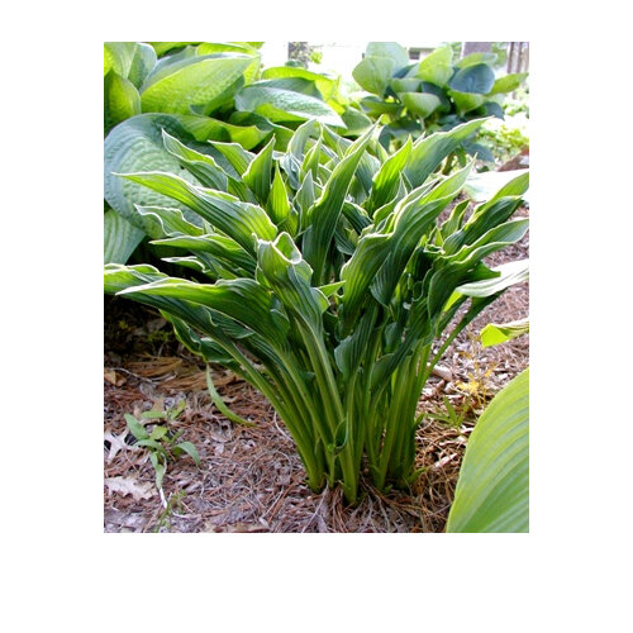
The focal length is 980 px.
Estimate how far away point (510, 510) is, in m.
1.000
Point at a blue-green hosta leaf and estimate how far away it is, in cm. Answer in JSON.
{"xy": [496, 467], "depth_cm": 101.3}
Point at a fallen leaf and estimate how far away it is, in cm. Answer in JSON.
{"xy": [131, 488], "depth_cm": 126.6}
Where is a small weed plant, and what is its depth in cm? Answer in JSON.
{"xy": [161, 439], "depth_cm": 135.9}
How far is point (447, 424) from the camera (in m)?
1.312
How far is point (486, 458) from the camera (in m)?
1.017
